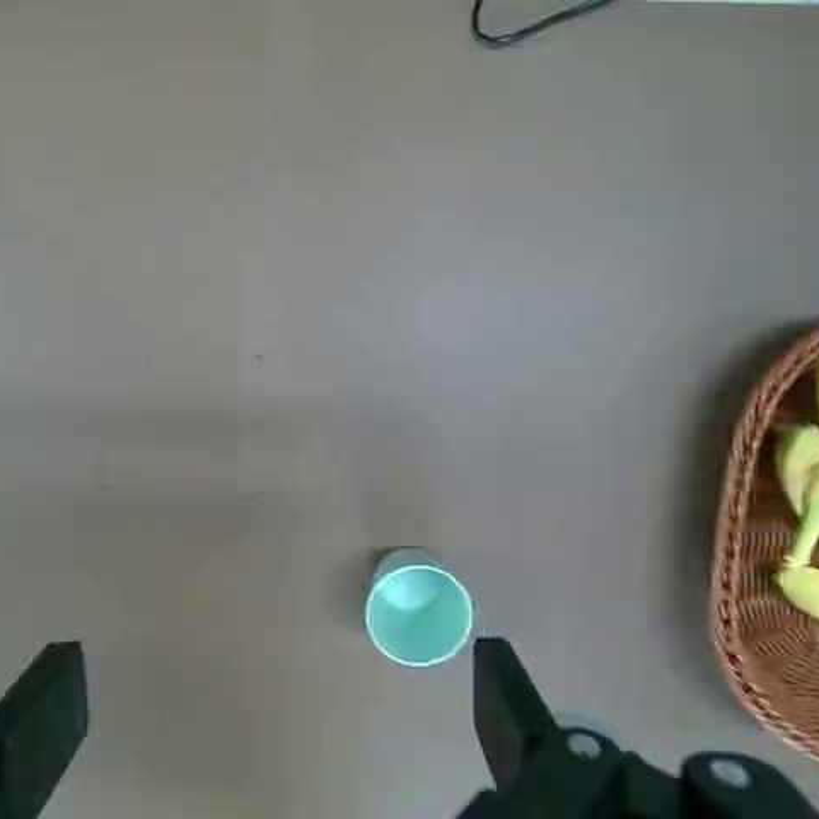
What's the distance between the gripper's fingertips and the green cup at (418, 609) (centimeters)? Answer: 38.8 cm.
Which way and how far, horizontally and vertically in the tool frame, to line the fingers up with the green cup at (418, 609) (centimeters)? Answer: Right by 8.4 cm; down by 14.3 cm.
